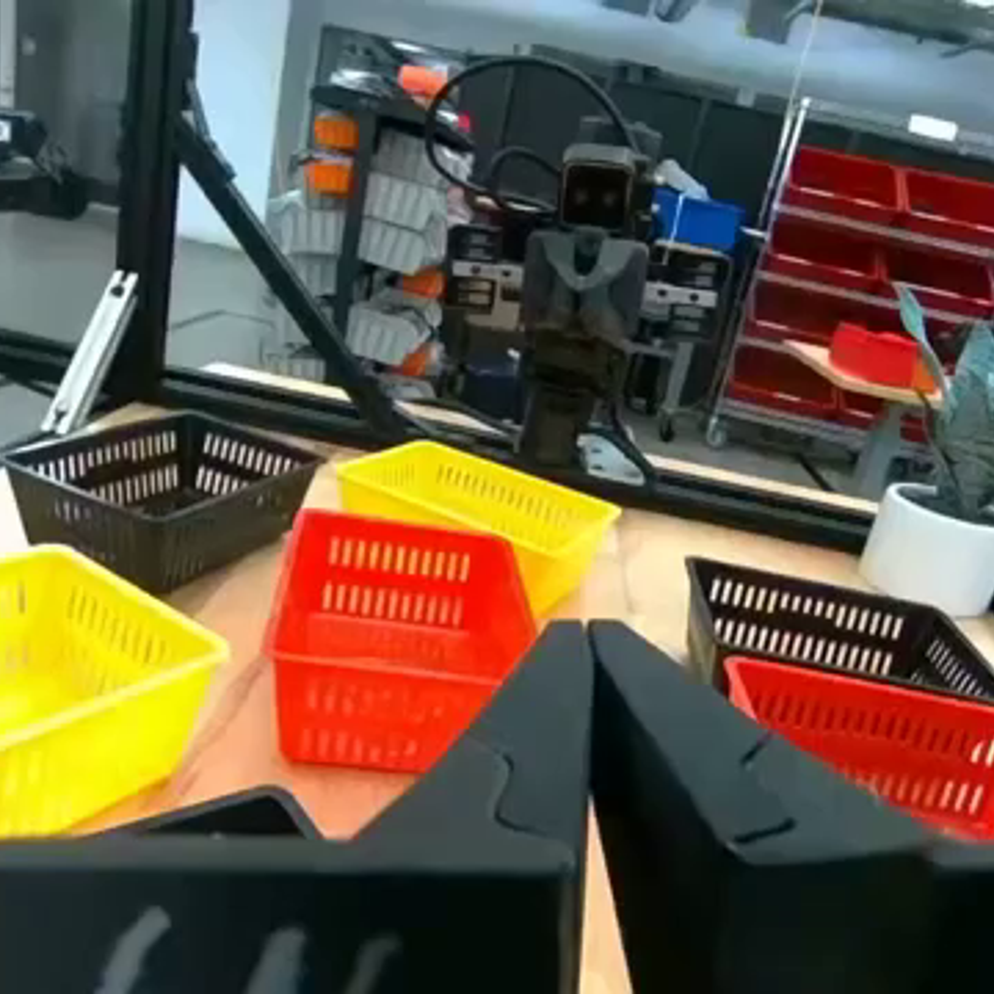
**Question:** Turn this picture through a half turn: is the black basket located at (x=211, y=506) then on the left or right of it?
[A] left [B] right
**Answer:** B

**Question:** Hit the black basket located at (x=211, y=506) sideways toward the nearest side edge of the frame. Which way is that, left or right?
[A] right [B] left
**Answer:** B

